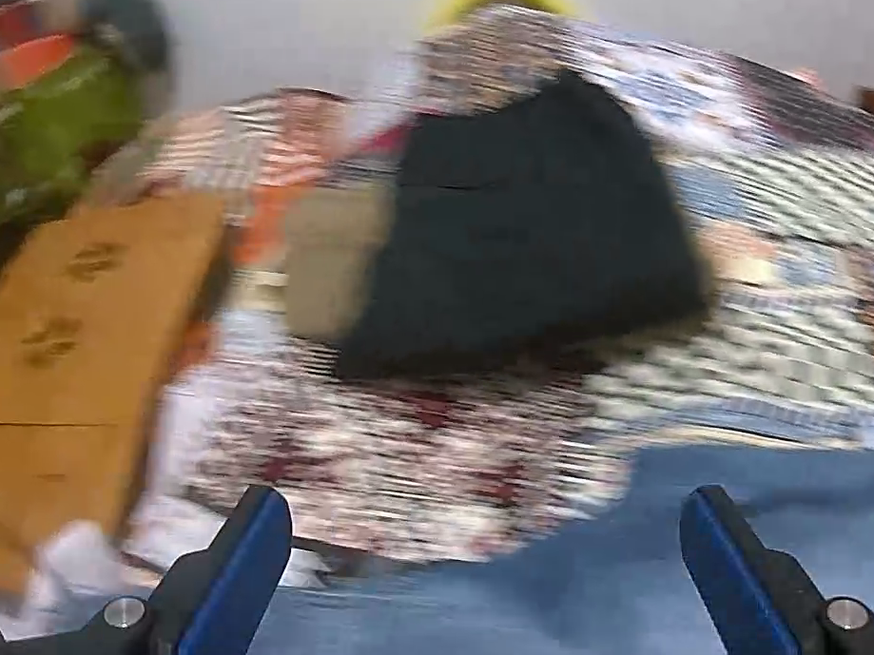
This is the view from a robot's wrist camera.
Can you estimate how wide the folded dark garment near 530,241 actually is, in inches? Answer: 8.2 in
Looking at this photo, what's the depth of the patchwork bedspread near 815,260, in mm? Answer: 377 mm
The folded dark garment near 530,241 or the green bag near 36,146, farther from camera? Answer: the green bag
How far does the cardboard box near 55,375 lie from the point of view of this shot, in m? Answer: 0.456 m
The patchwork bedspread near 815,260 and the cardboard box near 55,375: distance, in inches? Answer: 26.5 in
